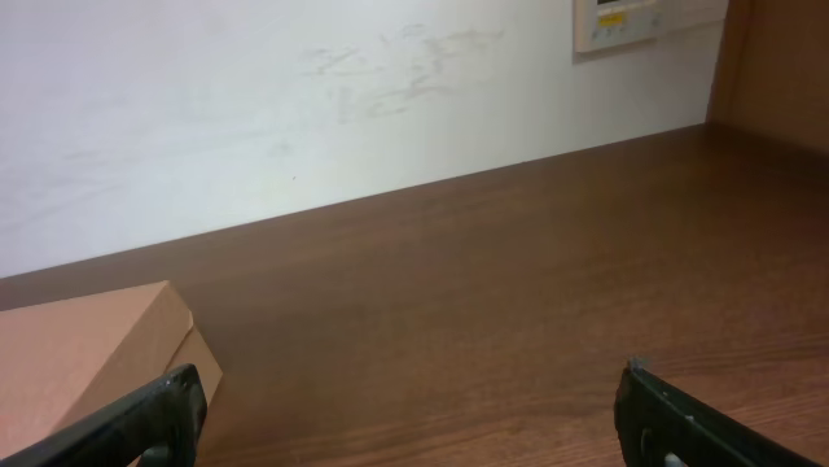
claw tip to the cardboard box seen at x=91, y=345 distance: 9.6 in
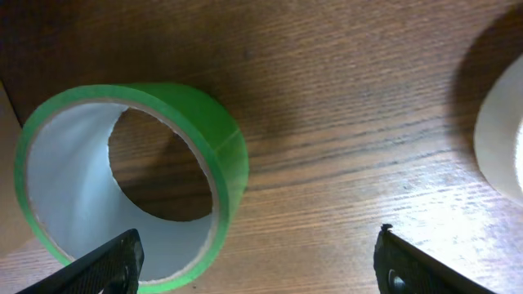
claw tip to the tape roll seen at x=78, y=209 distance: 3.6 in
